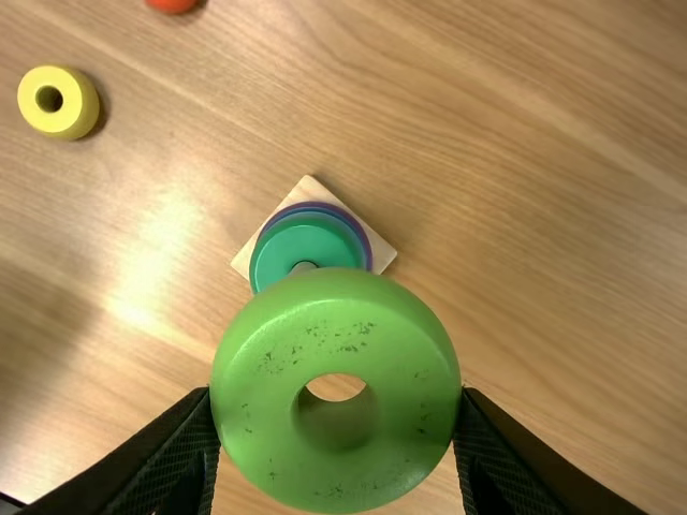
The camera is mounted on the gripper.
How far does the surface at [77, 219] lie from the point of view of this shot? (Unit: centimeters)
Maybe 30.0 cm.
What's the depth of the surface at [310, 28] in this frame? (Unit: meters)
Close to 0.286 m.
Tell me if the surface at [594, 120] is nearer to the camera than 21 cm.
nope
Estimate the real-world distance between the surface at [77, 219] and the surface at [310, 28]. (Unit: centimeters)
Roughly 21.5 cm in a straight line.
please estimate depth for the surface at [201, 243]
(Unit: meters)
I'd estimate 0.304 m.
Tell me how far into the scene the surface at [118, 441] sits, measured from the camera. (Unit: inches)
That's 12.7 in.
